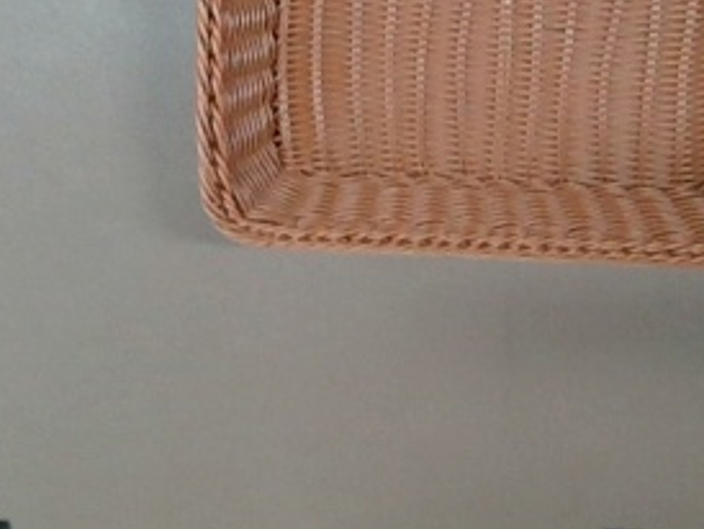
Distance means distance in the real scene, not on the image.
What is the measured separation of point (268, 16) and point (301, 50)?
29 mm

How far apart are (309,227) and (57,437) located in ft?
0.76

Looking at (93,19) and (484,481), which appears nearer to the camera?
(93,19)

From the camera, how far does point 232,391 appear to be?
64.4 cm

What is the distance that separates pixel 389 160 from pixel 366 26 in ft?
0.27

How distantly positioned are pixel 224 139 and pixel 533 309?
0.723 feet

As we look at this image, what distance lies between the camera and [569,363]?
632 mm

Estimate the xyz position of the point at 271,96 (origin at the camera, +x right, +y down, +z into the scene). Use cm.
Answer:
(-4.8, -10.1, 59.4)

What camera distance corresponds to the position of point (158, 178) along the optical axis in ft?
2.02

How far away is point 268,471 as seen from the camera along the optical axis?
0.65 m

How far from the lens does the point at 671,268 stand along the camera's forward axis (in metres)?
0.56

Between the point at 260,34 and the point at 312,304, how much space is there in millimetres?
170

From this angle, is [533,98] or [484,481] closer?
[533,98]

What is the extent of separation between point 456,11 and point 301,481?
0.31 meters

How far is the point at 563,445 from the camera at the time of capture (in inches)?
25.32

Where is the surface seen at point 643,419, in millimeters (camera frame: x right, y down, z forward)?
(186, 99, 637)

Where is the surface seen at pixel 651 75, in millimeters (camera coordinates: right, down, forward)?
(180, -114, 589)

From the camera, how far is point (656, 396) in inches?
24.96

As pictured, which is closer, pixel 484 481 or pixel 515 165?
pixel 515 165

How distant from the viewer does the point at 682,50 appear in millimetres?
584

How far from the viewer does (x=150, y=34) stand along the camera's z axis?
59.9cm
